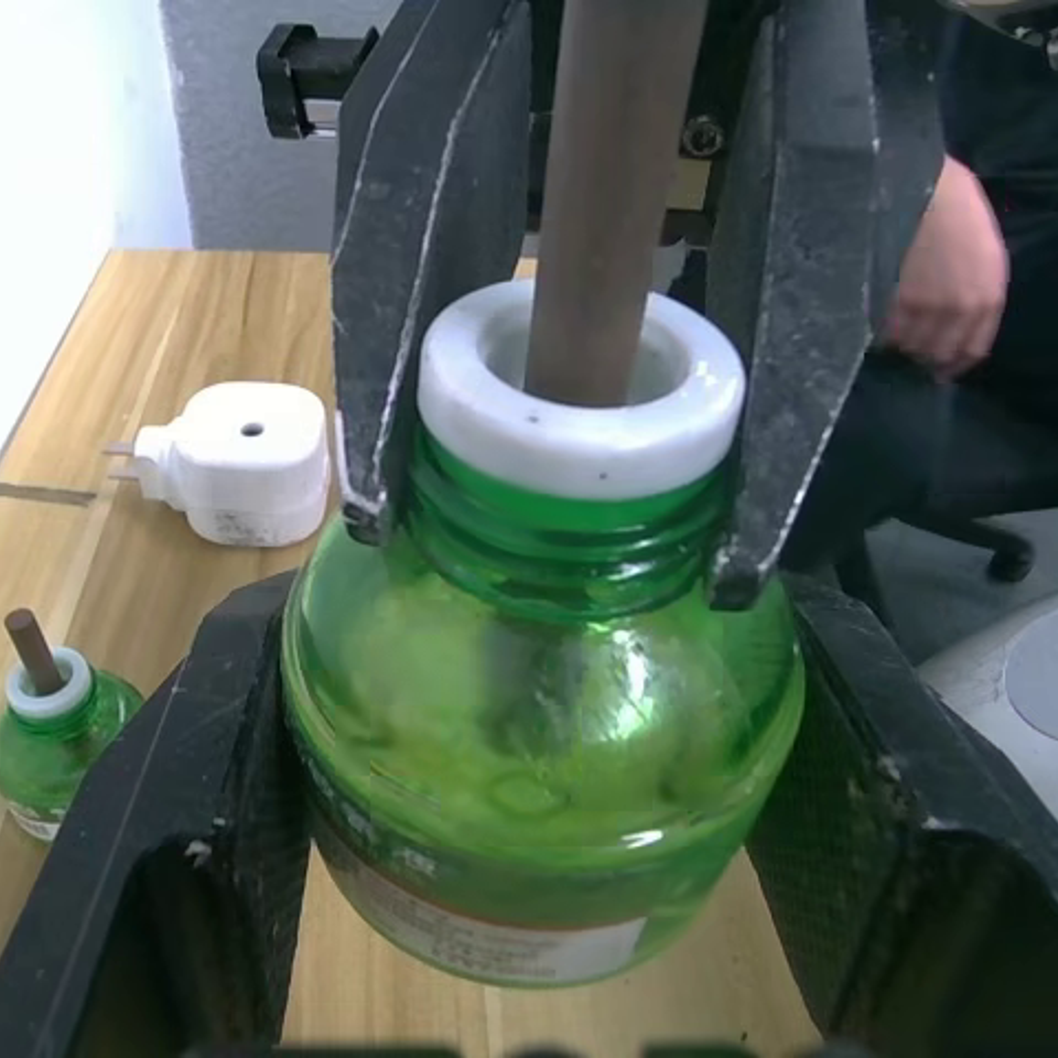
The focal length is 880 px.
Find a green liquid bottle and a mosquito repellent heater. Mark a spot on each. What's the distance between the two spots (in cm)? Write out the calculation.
Green liquid bottle: at (541, 750), depth: about 6.0 cm
Mosquito repellent heater: at (241, 459), depth: about 31.5 cm
Offset across the image: about 8.6 cm
Depth offset = 31.5 - 6.0 = 25.5 cm
Total distance = sqrt(offset across the image^2 + depth offset^2) = sqrt(8.6^2 + 25.5^2) = 26.9 cm
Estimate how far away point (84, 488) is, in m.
0.38
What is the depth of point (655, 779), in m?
0.06
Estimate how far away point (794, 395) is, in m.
0.06
